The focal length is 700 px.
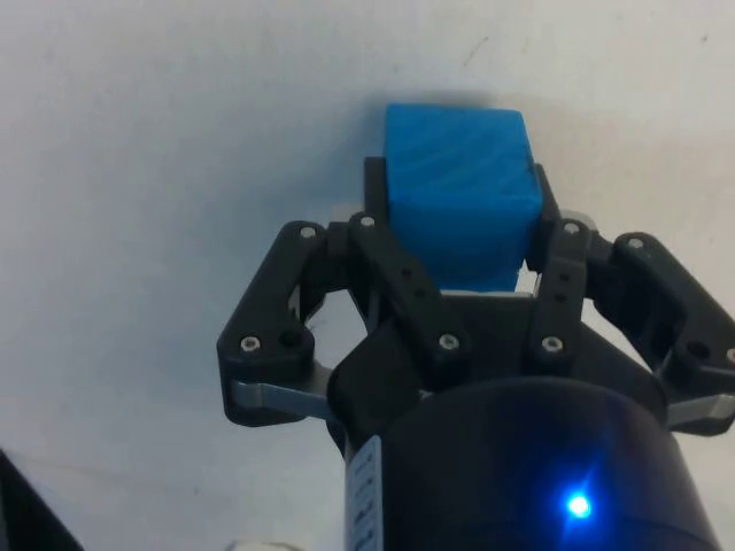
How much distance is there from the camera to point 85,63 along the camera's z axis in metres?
0.263

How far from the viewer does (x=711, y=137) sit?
283mm

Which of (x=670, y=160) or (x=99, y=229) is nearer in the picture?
(x=670, y=160)

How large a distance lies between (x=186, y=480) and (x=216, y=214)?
26.2 cm

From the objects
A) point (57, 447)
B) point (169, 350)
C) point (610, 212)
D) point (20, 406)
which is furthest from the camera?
point (57, 447)

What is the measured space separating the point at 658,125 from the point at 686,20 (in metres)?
0.044

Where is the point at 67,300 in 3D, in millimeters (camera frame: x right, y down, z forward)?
(-156, 6, 363)

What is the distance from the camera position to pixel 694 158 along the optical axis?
0.955 ft

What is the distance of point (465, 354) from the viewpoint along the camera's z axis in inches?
5.28

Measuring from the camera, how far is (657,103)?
0.272 metres

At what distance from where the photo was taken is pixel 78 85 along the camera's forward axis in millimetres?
270

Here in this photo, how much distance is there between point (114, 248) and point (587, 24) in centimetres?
22.9

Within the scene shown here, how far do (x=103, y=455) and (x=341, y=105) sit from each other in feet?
1.068

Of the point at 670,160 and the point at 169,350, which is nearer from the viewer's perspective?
the point at 670,160

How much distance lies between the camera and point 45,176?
303 mm

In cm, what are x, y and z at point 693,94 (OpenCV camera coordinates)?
(12.3, -7.4, 26.9)

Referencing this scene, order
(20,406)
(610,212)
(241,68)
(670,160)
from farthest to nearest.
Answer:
1. (20,406)
2. (610,212)
3. (670,160)
4. (241,68)

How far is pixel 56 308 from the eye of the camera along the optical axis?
0.367 metres

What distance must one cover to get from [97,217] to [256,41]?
0.393 ft

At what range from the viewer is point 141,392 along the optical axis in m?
0.424

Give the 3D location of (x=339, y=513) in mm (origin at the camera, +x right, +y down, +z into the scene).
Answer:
(-24, 175, 542)

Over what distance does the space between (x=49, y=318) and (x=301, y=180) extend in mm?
169

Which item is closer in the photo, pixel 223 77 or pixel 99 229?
pixel 223 77
